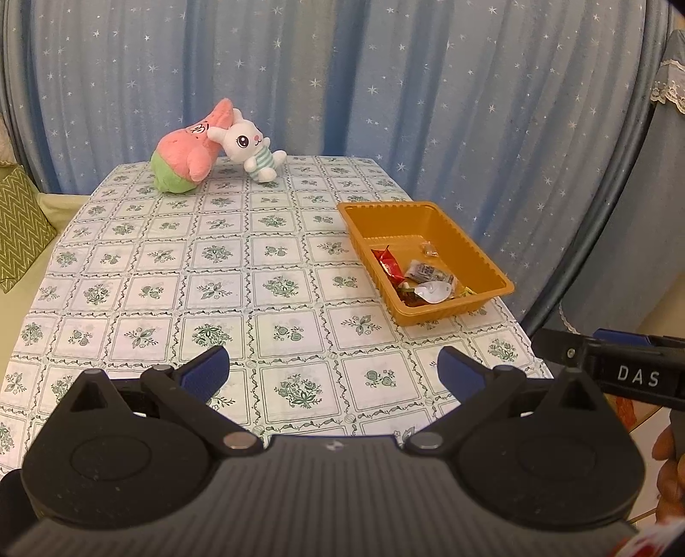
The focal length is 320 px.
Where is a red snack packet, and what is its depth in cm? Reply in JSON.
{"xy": [386, 260], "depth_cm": 46.7}
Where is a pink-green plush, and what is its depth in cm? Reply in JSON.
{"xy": [184, 157], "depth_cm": 57.5}
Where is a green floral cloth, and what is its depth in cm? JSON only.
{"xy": [248, 268], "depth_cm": 49.0}
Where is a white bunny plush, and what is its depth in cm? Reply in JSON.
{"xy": [243, 142], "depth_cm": 63.5}
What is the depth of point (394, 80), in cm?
80.3
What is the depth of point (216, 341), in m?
0.38
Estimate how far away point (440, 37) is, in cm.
73.5
